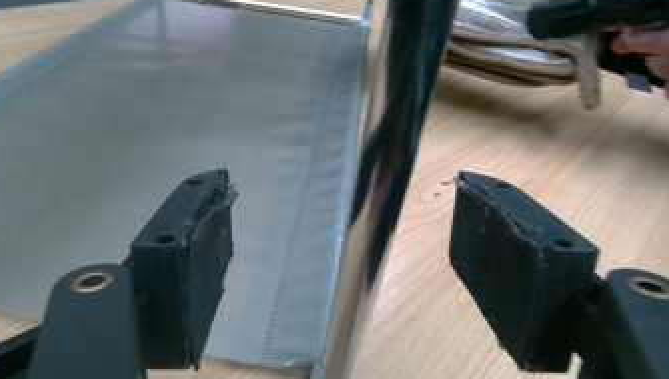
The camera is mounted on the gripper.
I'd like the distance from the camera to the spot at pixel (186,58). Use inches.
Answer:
Approximately 14.9 inches
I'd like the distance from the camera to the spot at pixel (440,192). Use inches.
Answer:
Approximately 10.8 inches
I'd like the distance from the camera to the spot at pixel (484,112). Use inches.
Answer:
Approximately 14.8 inches
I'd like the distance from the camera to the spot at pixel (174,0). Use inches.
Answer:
Approximately 20.0 inches
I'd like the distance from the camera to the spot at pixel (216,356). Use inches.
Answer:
Approximately 6.5 inches
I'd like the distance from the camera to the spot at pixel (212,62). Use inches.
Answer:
Approximately 14.9 inches
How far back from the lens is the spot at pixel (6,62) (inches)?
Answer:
Approximately 12.7 inches
